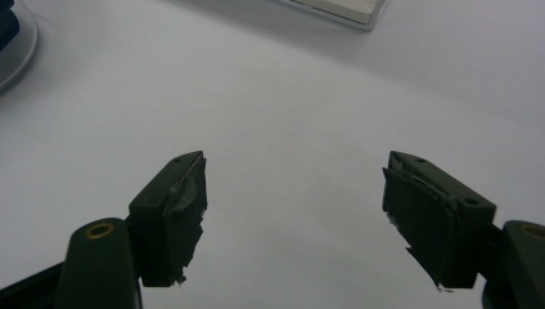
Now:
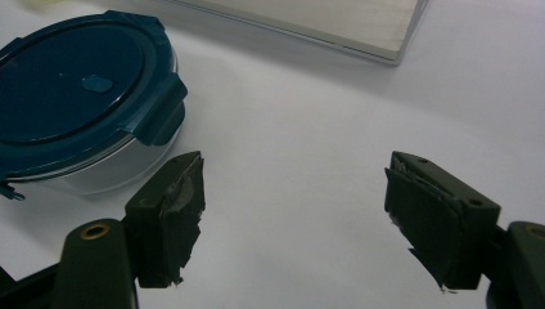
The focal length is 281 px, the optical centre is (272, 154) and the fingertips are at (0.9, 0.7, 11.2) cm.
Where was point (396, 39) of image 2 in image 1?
[369, 0]
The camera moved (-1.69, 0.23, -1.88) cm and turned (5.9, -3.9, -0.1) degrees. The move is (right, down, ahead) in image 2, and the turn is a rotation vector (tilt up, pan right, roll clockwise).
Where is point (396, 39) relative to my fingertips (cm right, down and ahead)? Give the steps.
Match in image 1: (369, 0)
Lens distortion: small
Corrected for the turn = (369, 0) rotated by (-5.9, 3.9, 0.1) degrees = (386, 33)
Parallax in x = 386 - 396 = -10 px
Pixels from centre = 386 - 272 = 114 px
Depth = (focal length · move right - pixels from centre · move ahead) / parallax = (281 · (-1.69) - 114 · (-1.88)) / (-10) = (-474.89 - (-214.32)) / (-10) = -260.57 / (-10) = 26.1 cm
Right of the camera ≈ 11.7 cm
Down from the camera ≈ -10.8 cm
From the fingertips = (right, down, depth) - fingertips = (11.7, -10.8, 26.1) - (0.9, 0.7, 11.2) = (10.8, -11.5, 14.9) cm
Between the fingers? no
